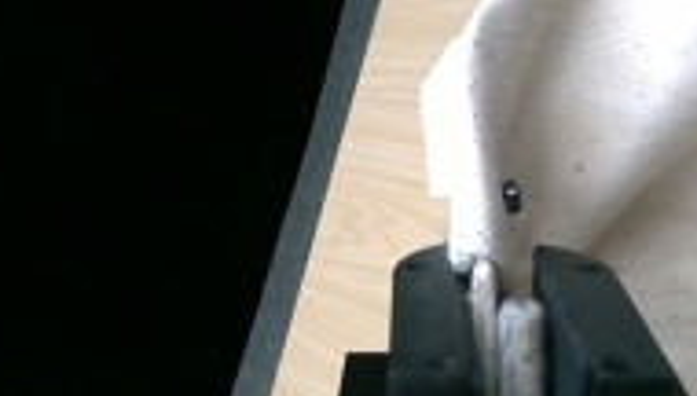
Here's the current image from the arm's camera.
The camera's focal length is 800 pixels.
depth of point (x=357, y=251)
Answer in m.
0.611 m.
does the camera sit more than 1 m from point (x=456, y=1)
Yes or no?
No.
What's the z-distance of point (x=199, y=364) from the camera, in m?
1.172 m.
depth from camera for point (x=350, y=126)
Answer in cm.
64.6 cm.
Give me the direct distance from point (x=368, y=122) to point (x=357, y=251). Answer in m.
0.102 m.
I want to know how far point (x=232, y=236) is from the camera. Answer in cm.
116.9 cm.
